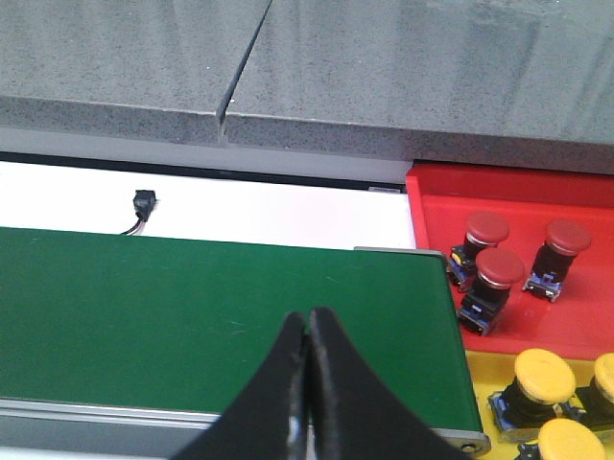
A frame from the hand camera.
what depth is the surface at (293, 129) at
Use centimeters. Answer in JSON. -> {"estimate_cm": 52}
Quick one: the surface at (445, 350) nearer the lens than the surface at (361, 120)? Answer in JSON. -> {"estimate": true}
Work out how far the surface at (460, 408) is from the camera's viewpoint. Use centimeters. Answer in JSON. -> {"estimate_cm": 30}
Let me know the depth of the surface at (496, 82). Use centimeters. Answer in JSON. -> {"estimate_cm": 60}
Which is closer to the camera if you compare the surface at (366, 309) and the surface at (321, 337)? Answer in JSON. -> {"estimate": "surface at (321, 337)"}
need distance the surface at (293, 129) to the surface at (496, 82)
Use centimeters. Answer in JSON. -> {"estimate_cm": 28}
